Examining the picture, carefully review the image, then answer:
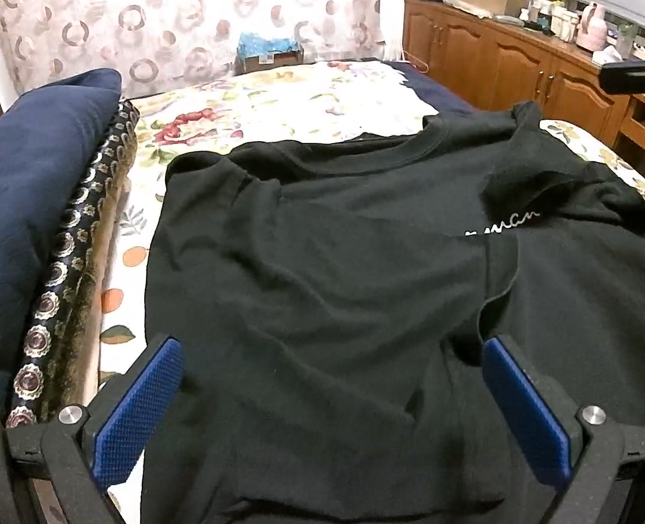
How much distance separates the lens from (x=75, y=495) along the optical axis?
0.044m

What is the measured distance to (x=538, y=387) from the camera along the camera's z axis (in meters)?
0.078

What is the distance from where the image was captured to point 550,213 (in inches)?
9.30

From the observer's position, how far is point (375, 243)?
23.4 centimetres

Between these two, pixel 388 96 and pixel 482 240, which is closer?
pixel 482 240

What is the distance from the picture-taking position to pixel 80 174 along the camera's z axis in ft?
0.587

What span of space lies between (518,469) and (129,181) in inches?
13.73

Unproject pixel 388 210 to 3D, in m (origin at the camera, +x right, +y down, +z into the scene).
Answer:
(0.048, -0.037, 0.257)

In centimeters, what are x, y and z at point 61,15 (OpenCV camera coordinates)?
(-129.0, -116.7, 108.6)

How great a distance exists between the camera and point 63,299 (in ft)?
0.460

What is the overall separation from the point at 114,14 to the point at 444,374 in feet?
6.420

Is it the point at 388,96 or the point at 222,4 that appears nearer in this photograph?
the point at 388,96

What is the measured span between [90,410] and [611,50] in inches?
62.10

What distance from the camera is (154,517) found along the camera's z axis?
0.388ft

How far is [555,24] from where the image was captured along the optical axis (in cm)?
113.6

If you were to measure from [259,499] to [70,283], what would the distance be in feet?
0.440

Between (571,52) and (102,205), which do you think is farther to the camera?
(571,52)

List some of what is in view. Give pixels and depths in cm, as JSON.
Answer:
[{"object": "floral bedspread", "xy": [282, 106], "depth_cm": 98.4}, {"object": "black T-shirt", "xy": [340, 291], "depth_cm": 20.7}, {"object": "white lettering", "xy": [503, 225], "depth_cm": 24.1}, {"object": "wooden cabinet", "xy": [503, 65], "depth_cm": 127.4}]
